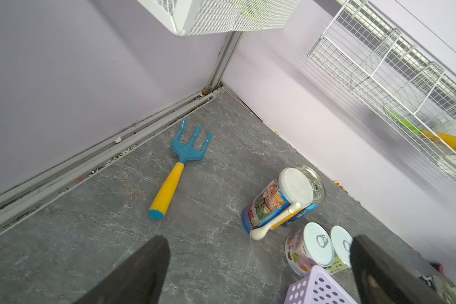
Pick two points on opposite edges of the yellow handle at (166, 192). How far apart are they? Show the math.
Real size: about 10.1 cm
Edges: (154, 218), (181, 163)
Size in the image = sqrt((181 - 154)^2 + (218 - 163)^2) = 61 px
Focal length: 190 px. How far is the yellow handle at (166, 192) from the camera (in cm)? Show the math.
Distance from the camera = focal length * real size / size in the image = 190 * 10.1 / 61 = 31.5 cm
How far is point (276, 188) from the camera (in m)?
0.32
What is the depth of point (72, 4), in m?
0.21
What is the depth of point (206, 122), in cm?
50.8
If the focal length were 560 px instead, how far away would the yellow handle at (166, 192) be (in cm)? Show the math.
Distance from the camera = focal length * real size / size in the image = 560 * 10.1 / 61 = 92.7 cm
